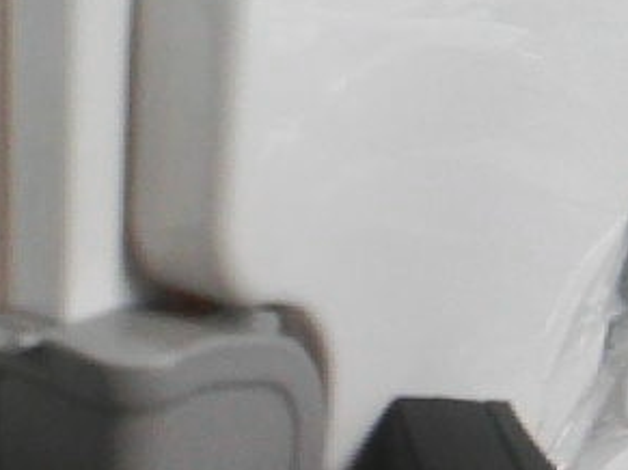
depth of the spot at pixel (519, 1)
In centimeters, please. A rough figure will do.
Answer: About 12 cm.
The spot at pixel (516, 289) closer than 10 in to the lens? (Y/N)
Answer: Y.
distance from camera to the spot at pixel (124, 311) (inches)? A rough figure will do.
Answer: Depth: 4 in.
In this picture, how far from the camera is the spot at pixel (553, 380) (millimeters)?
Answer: I'd say 166 mm.
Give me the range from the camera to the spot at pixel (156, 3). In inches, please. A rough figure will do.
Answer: Roughly 3 in.
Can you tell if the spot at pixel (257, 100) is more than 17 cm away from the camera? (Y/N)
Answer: N.
